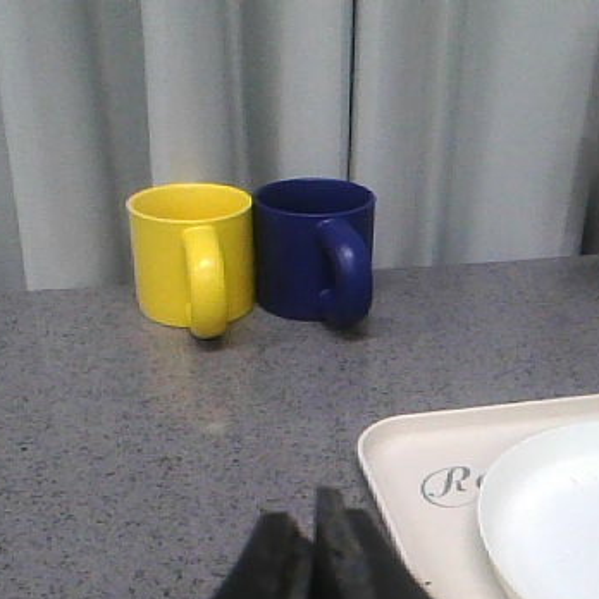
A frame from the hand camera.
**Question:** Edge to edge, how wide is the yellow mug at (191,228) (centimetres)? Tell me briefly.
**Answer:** Close to 8 cm.

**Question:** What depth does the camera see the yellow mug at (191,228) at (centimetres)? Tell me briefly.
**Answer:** About 56 cm from the camera.

